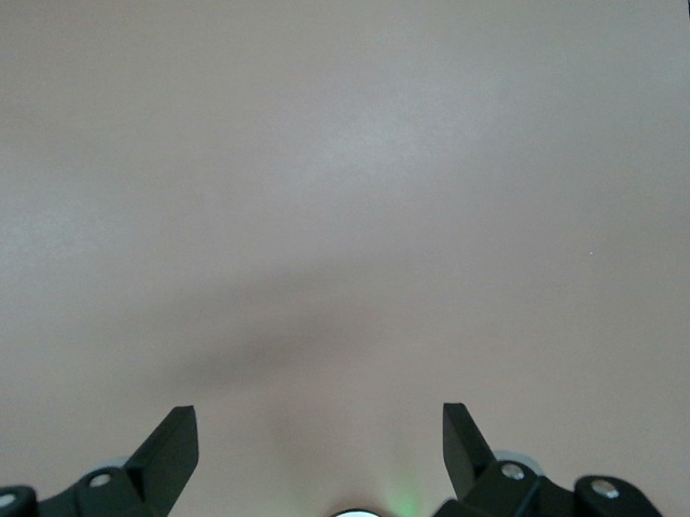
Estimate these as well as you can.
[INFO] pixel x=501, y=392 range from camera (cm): 68.8
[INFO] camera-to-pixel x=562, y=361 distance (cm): 68.1
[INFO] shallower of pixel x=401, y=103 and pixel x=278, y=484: pixel x=401, y=103
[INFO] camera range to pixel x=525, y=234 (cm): 64.9
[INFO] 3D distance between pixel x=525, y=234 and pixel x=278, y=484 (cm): 58.5
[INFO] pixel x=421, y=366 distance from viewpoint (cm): 68.2
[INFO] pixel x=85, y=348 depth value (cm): 67.2
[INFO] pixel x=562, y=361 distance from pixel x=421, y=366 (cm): 23.3
